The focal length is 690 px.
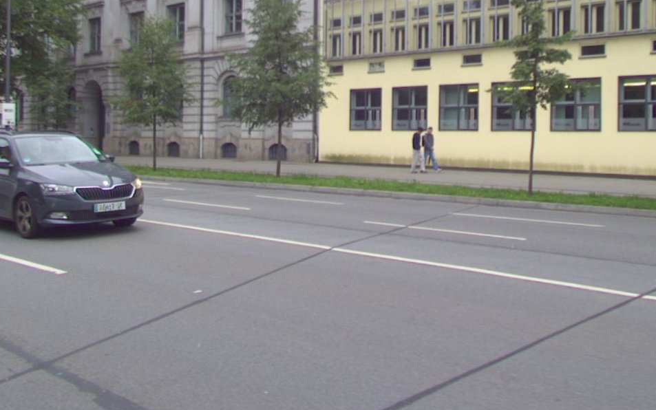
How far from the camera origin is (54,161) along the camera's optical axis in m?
10.4

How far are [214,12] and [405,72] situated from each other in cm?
1439

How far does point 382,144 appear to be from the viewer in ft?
102

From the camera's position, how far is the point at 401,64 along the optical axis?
30.1 meters

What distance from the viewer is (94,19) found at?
4840 cm

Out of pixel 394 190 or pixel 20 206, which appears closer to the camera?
pixel 20 206

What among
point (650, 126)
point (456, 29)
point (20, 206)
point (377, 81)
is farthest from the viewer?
point (456, 29)

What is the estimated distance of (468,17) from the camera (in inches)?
1077

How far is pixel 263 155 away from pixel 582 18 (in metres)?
18.1

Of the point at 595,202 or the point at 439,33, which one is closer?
the point at 595,202

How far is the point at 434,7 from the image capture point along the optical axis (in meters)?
28.7

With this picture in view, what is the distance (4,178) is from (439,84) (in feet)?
71.0

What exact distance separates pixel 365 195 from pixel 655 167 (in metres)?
12.0

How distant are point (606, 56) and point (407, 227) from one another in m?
17.4

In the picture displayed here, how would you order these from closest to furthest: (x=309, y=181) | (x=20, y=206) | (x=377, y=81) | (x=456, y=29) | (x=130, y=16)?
(x=20, y=206) → (x=309, y=181) → (x=377, y=81) → (x=456, y=29) → (x=130, y=16)

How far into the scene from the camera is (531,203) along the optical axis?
15607mm

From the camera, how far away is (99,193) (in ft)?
35.9

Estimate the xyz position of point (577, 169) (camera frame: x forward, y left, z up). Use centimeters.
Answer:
(2525, -922, 127)

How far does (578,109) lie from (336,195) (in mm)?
12639

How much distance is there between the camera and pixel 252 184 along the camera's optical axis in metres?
20.6

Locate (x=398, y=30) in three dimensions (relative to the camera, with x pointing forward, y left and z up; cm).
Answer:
(3016, -316, 761)

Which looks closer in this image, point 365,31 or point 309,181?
point 309,181

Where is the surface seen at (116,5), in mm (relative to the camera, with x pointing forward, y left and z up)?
(45020, 14160, 13047)
